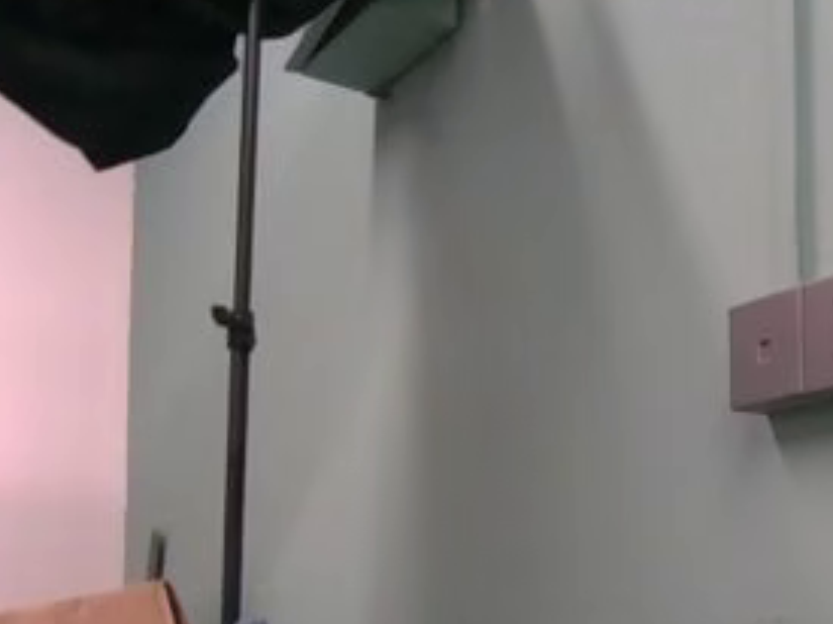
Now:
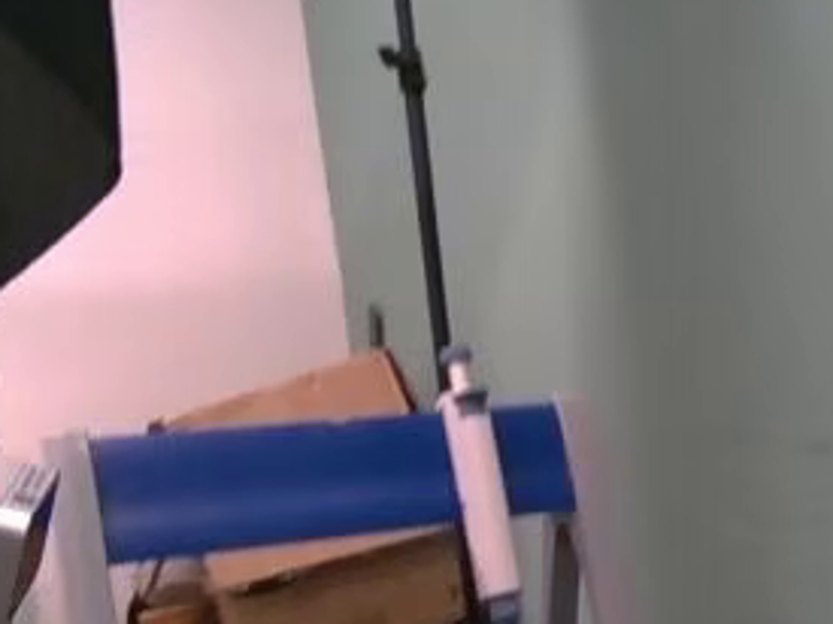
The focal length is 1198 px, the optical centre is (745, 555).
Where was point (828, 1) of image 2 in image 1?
[649, 326]
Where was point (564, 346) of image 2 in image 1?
[359, 599]
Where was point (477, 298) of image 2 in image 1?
[271, 542]
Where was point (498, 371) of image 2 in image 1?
[286, 616]
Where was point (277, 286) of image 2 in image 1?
[55, 502]
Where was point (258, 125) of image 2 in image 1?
[65, 342]
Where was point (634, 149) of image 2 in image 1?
[452, 426]
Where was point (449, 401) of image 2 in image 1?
out of view
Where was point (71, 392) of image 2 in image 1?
out of view
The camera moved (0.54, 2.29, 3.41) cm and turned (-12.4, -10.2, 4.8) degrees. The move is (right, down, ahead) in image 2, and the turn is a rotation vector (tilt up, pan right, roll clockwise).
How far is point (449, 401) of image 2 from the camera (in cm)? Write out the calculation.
Same point in image 1: out of view, so can't triangulate
Estimated depth ≈ 67.2 cm
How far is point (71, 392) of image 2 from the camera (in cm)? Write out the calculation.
Same point in image 1: out of view, so can't triangulate
Estimated depth ≈ 243.0 cm
